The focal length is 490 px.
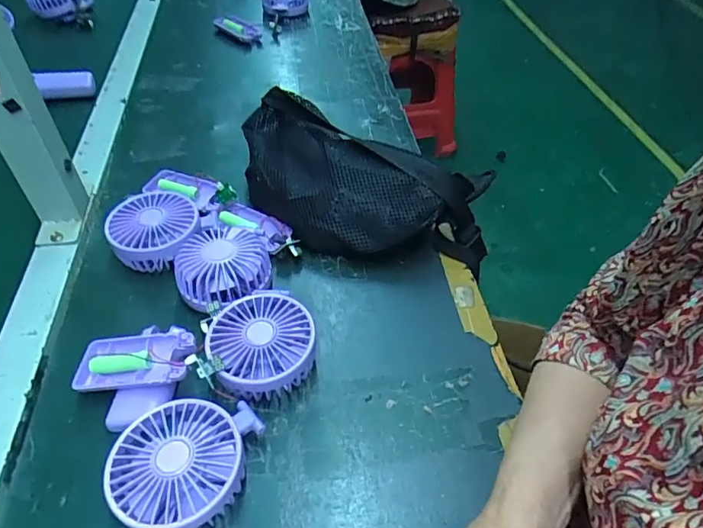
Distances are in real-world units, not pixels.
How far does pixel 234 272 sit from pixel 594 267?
1.550 metres

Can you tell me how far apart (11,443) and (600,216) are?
1839 millimetres

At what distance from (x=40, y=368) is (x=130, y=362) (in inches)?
3.67

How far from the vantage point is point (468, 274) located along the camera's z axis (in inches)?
20.01

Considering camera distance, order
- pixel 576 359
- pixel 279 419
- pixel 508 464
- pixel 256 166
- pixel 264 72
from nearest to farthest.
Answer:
pixel 508 464, pixel 576 359, pixel 279 419, pixel 256 166, pixel 264 72

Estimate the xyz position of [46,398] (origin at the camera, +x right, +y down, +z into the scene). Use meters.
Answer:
(-0.250, 0.110, 0.417)

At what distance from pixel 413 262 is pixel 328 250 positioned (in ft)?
0.299

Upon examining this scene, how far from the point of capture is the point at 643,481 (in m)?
0.238

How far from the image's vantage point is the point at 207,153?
0.652 meters

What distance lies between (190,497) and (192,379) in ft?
0.296

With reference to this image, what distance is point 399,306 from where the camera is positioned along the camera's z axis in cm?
48.6

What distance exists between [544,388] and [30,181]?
0.514 m

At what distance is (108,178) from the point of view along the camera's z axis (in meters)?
0.602

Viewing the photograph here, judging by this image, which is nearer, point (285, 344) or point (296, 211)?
point (285, 344)

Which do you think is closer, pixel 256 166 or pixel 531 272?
pixel 256 166

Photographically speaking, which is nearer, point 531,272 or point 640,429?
point 640,429

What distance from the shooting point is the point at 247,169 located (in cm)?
59.2

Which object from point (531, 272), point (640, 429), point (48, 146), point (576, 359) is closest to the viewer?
point (640, 429)

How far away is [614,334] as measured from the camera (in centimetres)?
34.1

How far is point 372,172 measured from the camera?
503 mm

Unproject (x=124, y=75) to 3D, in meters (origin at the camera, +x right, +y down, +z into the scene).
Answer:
(-0.350, -0.291, 0.777)

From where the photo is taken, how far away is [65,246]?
0.522 m

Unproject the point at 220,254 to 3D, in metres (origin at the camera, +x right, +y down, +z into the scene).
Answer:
(-0.121, -0.009, 0.463)
